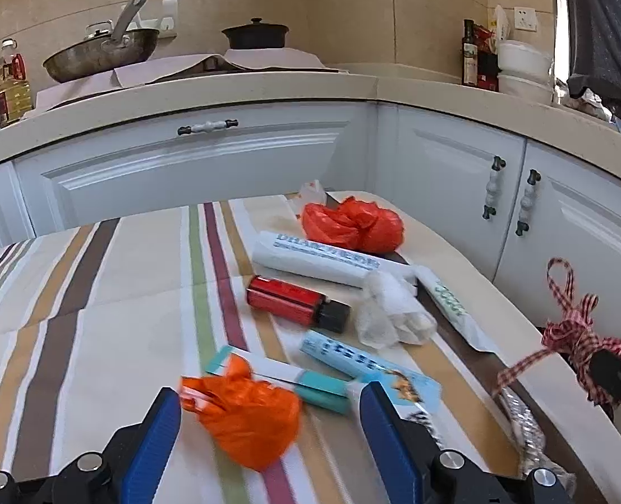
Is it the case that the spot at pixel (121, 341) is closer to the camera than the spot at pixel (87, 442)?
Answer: no
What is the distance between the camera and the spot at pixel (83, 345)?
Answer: 19.9 centimeters
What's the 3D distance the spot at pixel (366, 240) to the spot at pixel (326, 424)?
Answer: 18.3 centimeters
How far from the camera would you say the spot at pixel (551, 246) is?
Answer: 47.8 centimeters
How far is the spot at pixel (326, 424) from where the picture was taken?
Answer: 16.0 centimeters
